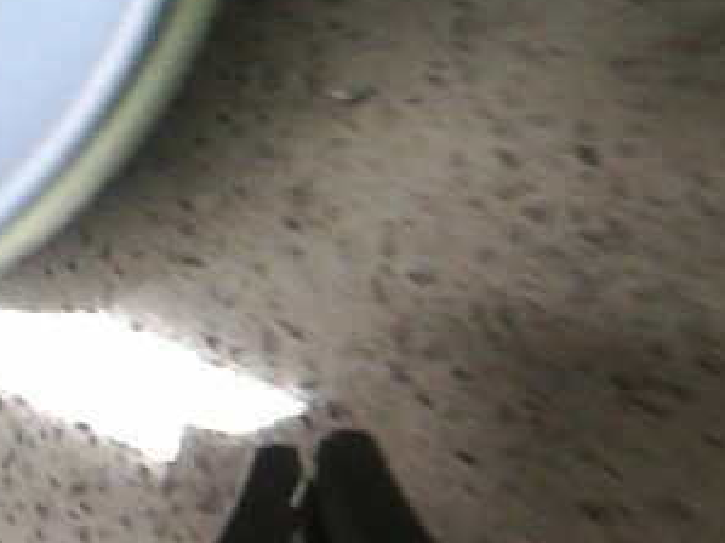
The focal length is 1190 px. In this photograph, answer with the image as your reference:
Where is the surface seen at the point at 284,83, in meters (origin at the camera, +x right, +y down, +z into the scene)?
(-0.012, -0.028, 0.177)

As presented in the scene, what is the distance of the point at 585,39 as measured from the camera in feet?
0.566

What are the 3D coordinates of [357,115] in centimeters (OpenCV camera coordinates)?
(-0.1, -2.3, 17.6)

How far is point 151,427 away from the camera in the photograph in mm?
181

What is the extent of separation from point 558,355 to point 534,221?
0.77 inches

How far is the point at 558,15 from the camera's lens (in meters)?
0.173

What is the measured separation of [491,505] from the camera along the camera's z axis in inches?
6.94

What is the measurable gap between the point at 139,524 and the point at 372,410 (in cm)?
4.0

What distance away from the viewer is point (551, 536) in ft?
0.576

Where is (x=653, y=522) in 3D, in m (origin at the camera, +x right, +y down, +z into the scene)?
(0.041, 0.035, 0.174)

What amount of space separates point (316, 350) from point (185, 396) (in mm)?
21

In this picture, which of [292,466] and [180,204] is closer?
[292,466]

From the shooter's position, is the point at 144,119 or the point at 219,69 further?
the point at 219,69

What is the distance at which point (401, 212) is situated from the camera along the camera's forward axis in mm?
176

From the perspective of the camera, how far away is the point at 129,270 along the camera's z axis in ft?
0.593

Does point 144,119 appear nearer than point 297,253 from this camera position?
Yes

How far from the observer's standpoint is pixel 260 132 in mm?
178

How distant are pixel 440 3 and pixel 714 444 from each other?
0.074 meters

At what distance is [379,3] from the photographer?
0.575 ft

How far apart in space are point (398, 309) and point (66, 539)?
62mm
